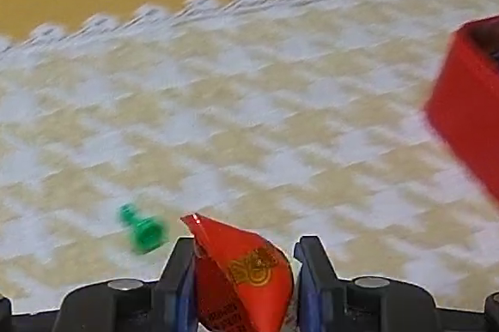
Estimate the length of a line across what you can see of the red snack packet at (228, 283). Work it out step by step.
Real size ≈ 2.1 cm
Edge pixels: (213, 329), (246, 230)
Size in the image = sqrt((246 - 213)^2 + (329 - 230)^2) = 104 px
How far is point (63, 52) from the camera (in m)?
0.38
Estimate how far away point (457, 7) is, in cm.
47.7
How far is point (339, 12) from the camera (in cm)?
44.9
